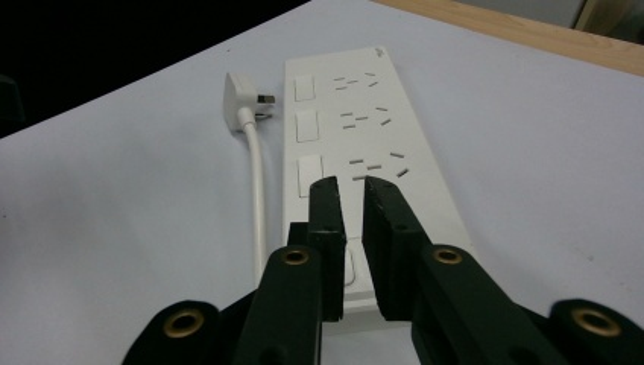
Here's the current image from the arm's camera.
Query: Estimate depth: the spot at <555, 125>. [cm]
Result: 22.0 centimetres.
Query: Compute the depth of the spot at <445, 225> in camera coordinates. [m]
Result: 0.152 metres.
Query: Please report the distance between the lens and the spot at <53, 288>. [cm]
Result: 18.4 centimetres.
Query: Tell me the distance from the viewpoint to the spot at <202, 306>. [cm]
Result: 6.0 centimetres.
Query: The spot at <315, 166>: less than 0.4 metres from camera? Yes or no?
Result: Yes.
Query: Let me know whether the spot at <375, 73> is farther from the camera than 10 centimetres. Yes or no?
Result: Yes.
